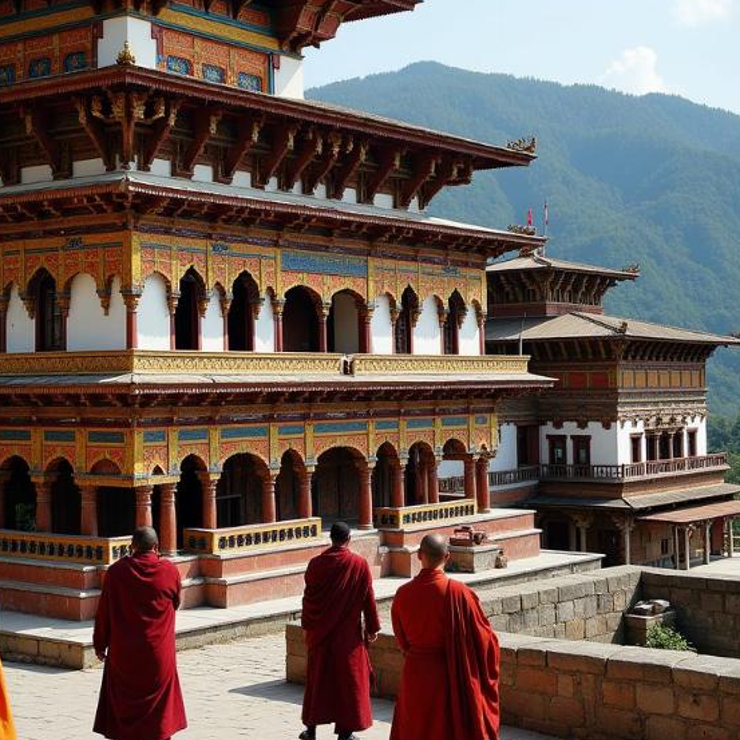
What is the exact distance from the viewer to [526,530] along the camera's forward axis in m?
25.9

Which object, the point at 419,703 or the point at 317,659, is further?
the point at 317,659

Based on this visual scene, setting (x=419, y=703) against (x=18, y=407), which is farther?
(x=18, y=407)

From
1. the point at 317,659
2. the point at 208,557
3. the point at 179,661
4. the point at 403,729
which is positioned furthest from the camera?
the point at 208,557

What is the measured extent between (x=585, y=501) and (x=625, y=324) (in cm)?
485

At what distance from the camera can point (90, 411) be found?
18.8 meters

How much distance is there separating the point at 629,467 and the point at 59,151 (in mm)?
19713

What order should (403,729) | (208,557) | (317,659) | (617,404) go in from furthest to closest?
1. (617,404)
2. (208,557)
3. (317,659)
4. (403,729)

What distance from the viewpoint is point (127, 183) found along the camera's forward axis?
1795cm

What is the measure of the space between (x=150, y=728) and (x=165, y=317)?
436 inches

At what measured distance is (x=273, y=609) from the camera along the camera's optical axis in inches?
725

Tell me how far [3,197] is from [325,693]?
1152 cm

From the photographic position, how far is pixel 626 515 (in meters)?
34.0

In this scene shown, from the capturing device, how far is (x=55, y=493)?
21540 millimetres

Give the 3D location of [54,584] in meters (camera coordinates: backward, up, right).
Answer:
(-18.19, -3.06, -4.51)

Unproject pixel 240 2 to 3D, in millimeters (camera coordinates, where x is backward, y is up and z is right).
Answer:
(-22322, 6519, -2299)

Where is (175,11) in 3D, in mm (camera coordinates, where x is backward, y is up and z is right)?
(-21147, 6022, -3258)

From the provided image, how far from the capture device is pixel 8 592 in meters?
18.5

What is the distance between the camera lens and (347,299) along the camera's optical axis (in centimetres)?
2479

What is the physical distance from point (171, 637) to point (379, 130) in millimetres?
14820

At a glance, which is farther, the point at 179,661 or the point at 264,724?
the point at 179,661

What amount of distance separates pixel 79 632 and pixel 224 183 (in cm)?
799

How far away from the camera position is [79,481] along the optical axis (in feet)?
62.1
